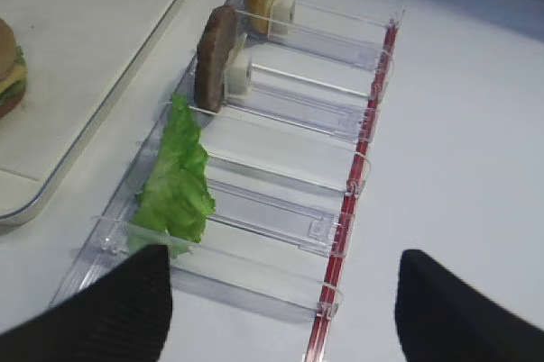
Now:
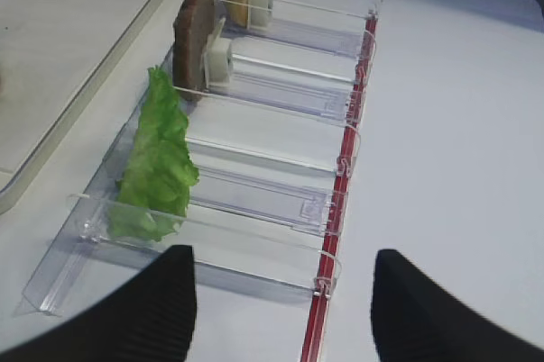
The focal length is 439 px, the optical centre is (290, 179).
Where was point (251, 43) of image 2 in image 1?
[270, 51]
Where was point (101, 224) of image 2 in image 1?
[120, 237]
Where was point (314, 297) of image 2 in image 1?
[316, 318]
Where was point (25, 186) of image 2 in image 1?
[51, 194]
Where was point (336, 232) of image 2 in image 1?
[340, 254]
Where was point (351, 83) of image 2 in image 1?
[366, 98]
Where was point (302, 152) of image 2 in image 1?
[314, 170]
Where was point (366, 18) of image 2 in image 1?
[387, 27]
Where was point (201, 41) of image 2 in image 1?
[223, 59]
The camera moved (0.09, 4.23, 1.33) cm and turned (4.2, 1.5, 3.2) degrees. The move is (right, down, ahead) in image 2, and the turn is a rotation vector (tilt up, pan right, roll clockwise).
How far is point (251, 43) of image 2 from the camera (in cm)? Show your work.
In image 1: (270, 51)
Lens distortion: small
Without the rotation = (270, 51) rotated by (-4.2, -1.5, -3.2) degrees = (253, 87)
Shift in y = 87 − 43 = 44 px
Pixels from centre = 87 − 179 = -92 px
Depth = (focal length × move down − pixels from centre × move ahead) ÷ shift = (439 × 4.23 − (-92) × 1.33) ÷ 44 = (1856.97 − (-122.36)) ÷ 44 = 1979.33 ÷ 44 = 45.0 cm
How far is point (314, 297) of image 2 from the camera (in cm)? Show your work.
In image 1: (316, 318)
Lens distortion: small
Without the rotation = (316, 318) rotated by (-4.2, -1.5, -3.2) degrees = (314, 353)
Shift in y = 353 − 297 = 56 px
Pixels from centre = 353 − 179 = 174 px
Depth = (focal length × move down − pixels from centre × move ahead) ÷ shift = (439 × 4.23 − 174 × 1.33) ÷ 56 = (1856.97 − 231.42) ÷ 56 = 1625.55 ÷ 56 = 29.0 cm
